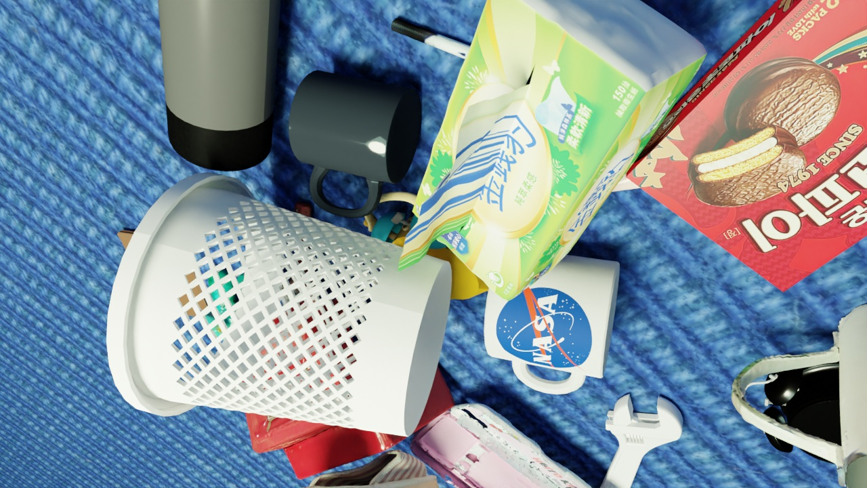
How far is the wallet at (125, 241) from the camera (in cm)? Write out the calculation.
Endpoints: (124, 228), (183, 304)
Physical size ≈ 11.4 cm
Size in the image = sqrt((183 - 124)^2 + (304 - 228)^2) = 96 px
Focal length ≈ 620 px
Distance from the camera = focal length * physical size / size in the image = 620 * 11.4 / 96 = 73.6 cm
